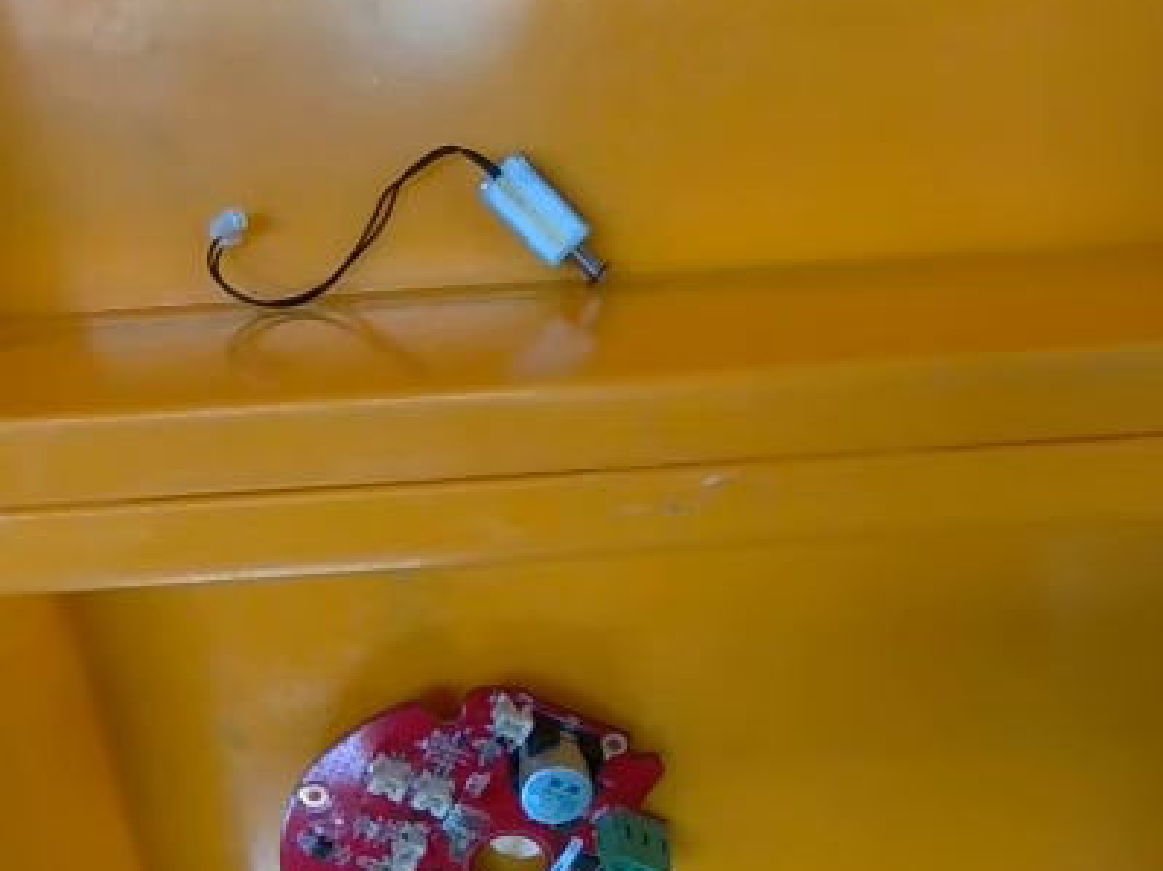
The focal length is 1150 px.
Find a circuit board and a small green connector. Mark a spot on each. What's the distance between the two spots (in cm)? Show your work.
Circuit board: at (540, 834), depth ≈ 27.5 cm
Small green connector: at (628, 846), depth ≈ 26.9 cm
Difference in the image plane ≈ 2.1 cm
Depth difference = 27.5 - 26.9 = 0.6 cm
Straight-line distance = sqrt(difference in the image plane^2 + depth difference^2) = sqrt(2.1^2 + 0.6^2) = 2.2 cm
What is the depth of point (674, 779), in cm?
27.9
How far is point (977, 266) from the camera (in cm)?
23.6
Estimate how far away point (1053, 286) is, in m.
0.22
